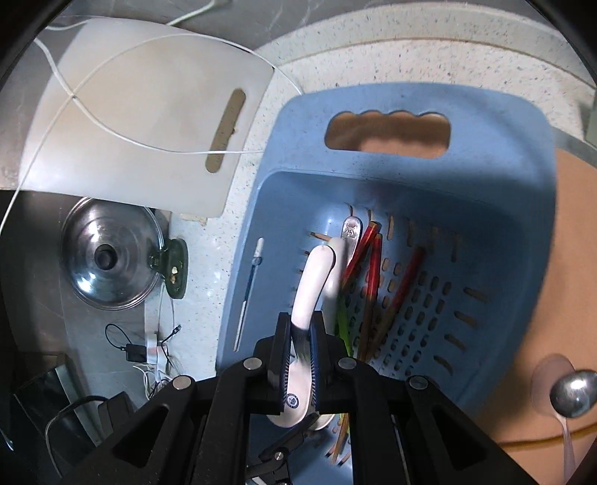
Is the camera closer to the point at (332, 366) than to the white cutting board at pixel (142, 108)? Yes.
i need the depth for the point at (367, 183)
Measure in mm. 109 mm.
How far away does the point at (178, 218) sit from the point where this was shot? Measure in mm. 479 mm.
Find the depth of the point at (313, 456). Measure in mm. 184 mm.
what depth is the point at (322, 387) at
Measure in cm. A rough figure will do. 7 cm.
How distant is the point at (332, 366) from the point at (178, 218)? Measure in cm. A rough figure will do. 51 cm.
